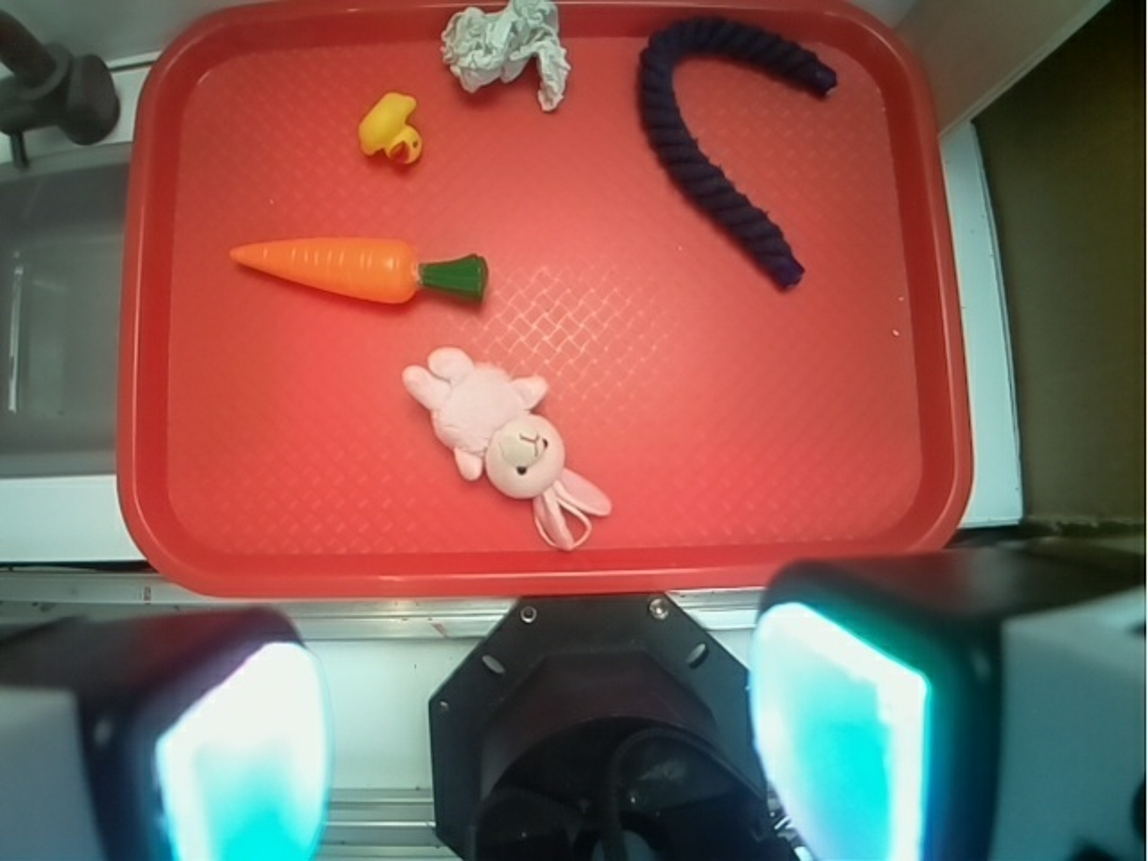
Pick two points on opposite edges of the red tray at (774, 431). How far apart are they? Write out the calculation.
Actual span ≈ 40.4 cm
Edge pixels: (124, 299), (958, 299)
Span in the image = 958 - 124 = 834 px
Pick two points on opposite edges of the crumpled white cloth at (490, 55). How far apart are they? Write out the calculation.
Actual span ≈ 6.1 cm
Edge pixels: (443, 55), (565, 55)
Span in the image = 565 - 443 = 122 px
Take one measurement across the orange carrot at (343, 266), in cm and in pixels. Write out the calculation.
Actual span ≈ 12.7 cm
Edge pixels: (230, 254), (487, 283)
Span in the image = √((487 - 230)² + (283 - 254)²) = 259 px
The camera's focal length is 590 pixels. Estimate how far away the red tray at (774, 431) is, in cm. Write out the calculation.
Depth = focal length · actual span / span in the image = 590 · 40.4 / 834 = 28.6 cm
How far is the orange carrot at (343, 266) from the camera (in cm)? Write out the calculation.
Depth = focal length · actual span / span in the image = 590 · 12.7 / 259 = 28.9 cm
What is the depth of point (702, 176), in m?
0.28
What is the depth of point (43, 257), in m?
0.29
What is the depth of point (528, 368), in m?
0.28
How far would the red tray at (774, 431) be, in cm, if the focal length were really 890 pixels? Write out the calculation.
Depth = focal length · actual span / span in the image = 890 · 40.4 / 834 = 43.1 cm
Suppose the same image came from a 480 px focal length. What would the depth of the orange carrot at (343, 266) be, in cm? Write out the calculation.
Depth = focal length · actual span / span in the image = 480 · 12.7 / 259 = 23.5 cm
